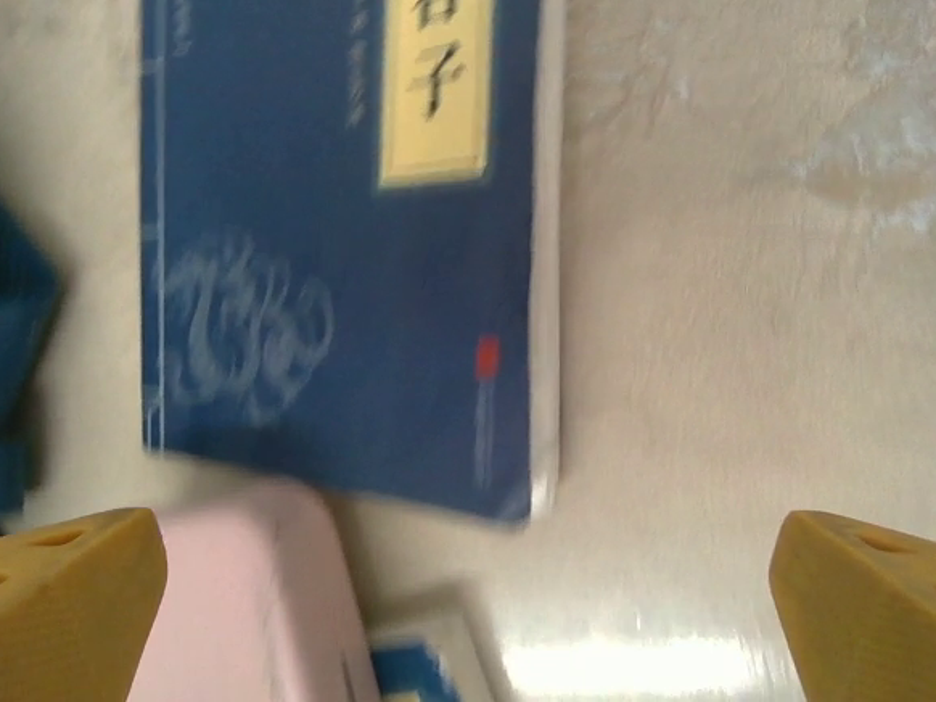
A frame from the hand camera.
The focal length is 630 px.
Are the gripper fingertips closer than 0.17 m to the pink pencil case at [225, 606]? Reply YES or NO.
YES
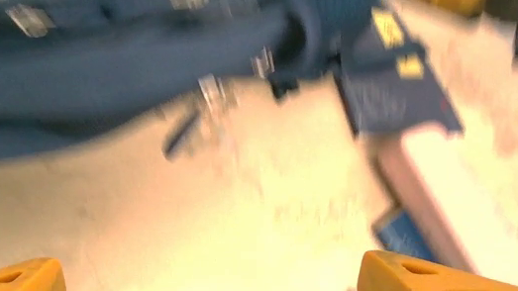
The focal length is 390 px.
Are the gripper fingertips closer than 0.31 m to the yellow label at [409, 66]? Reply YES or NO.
NO
